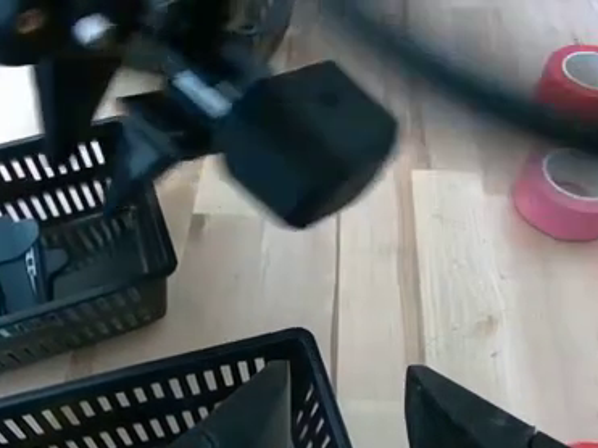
Judging by the image, which way, down or up, should the pink tape roll at (574, 194) go to reach the red tape roll at (592, 79)?

Up

Which sideways direction should the gripper take to line up with the red tape roll at (592, 79)?

Right

Which horizontal direction, as seen in the wrist camera image, should the pink tape roll at (574, 194) be moved so it's aligned with the gripper?

Left

